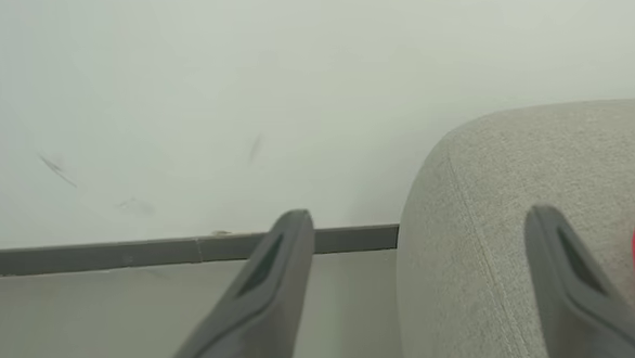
Say which is nearer to the lens: the spot at 482,120 or the spot at 75,112. Reply in plain English.
The spot at 482,120 is closest.

Report the depth difference of the spot at 380,46 with respect to the spot at 471,314. Reply in plain English.
15.1 inches behind.

Guess how far the spot at 66,306 is from the lens. Reply in plain English.
It's 32.1 inches away.

distance from camera to the spot at 391,208? Reply in plain English.
About 32.3 inches from the camera.

Estimate depth: the spot at 215,200. Reply in plain English.
The camera is 32.4 inches from the spot at 215,200.

